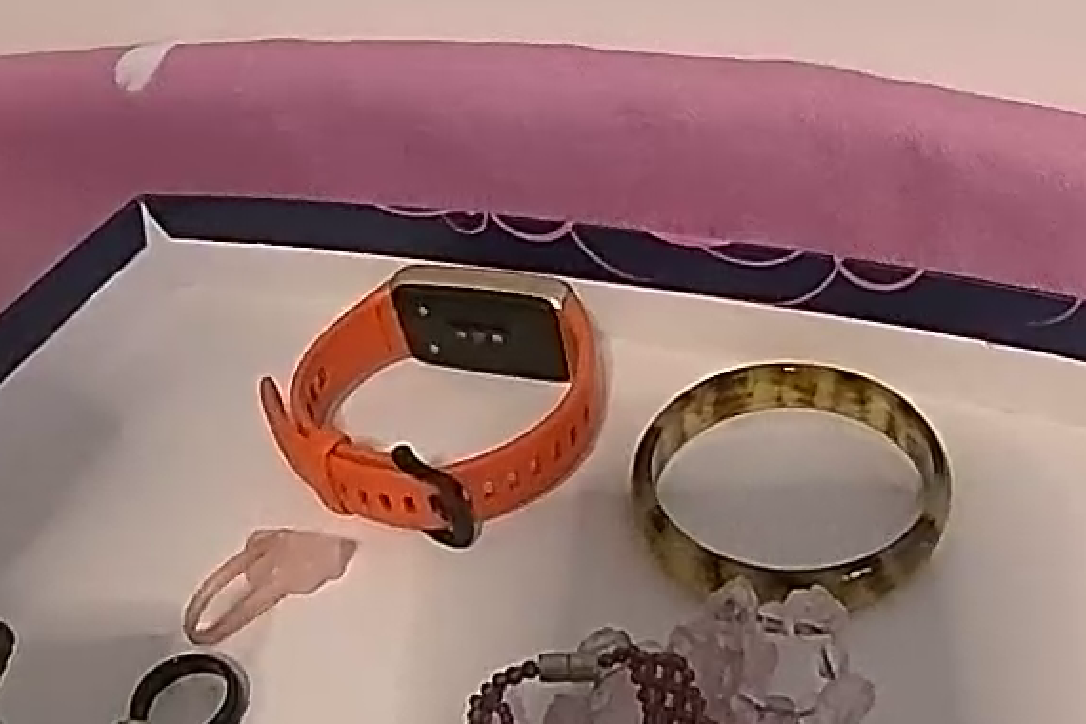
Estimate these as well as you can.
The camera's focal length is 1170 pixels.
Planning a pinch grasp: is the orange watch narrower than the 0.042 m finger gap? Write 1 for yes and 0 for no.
0

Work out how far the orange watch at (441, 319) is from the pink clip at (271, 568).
About 0.071 m, straight-line.

